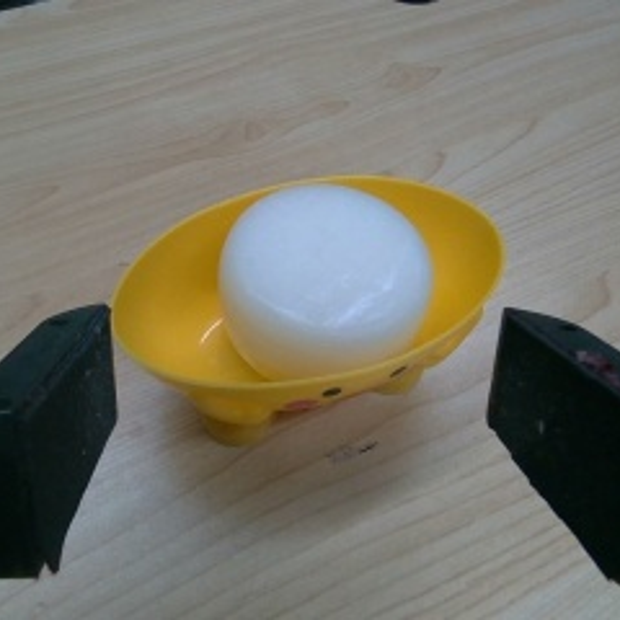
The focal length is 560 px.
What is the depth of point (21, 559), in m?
0.070
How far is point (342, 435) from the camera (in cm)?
20.3
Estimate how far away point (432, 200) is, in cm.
19.7
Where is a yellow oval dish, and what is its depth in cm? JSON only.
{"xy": [171, 303], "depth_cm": 18.7}
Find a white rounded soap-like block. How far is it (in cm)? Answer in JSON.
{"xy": [326, 277], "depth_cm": 16.1}
